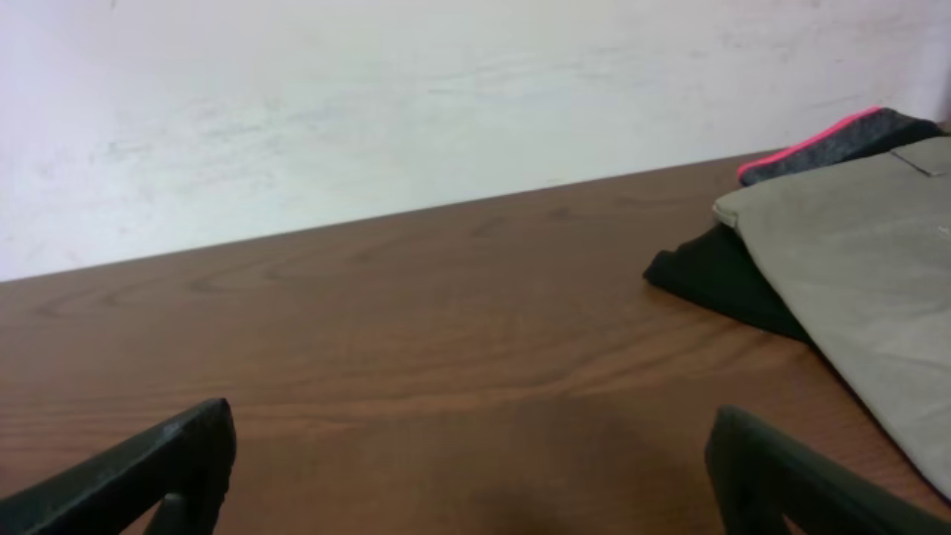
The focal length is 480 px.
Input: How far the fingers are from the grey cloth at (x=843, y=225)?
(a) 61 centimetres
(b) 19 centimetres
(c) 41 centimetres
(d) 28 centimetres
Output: c
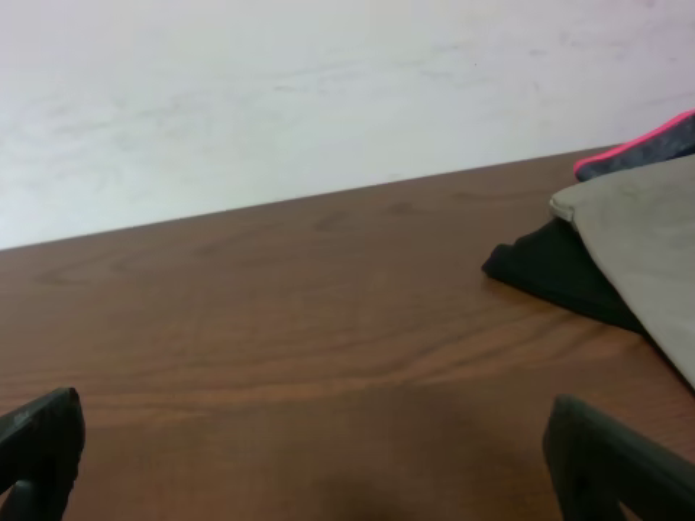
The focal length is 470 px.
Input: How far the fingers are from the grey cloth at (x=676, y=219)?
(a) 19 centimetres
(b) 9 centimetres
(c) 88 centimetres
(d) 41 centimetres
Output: d
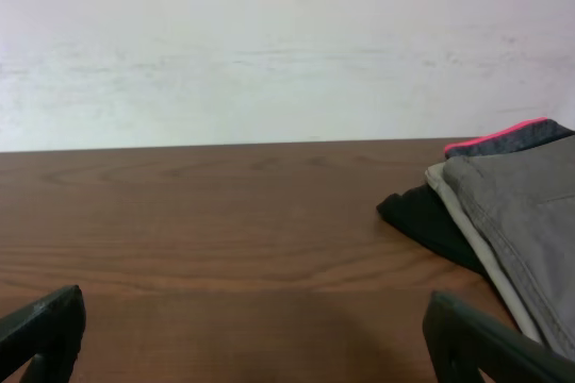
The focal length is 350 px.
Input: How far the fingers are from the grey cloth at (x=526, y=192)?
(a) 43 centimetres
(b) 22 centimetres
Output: a
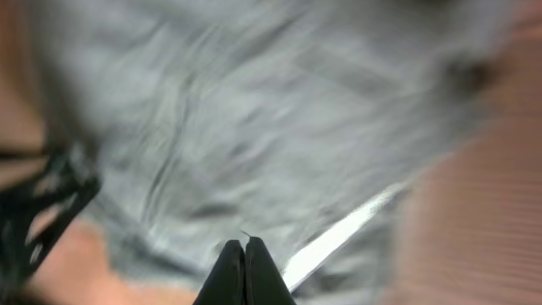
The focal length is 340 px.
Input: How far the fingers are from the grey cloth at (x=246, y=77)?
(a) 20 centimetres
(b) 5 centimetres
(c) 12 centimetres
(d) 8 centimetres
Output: c
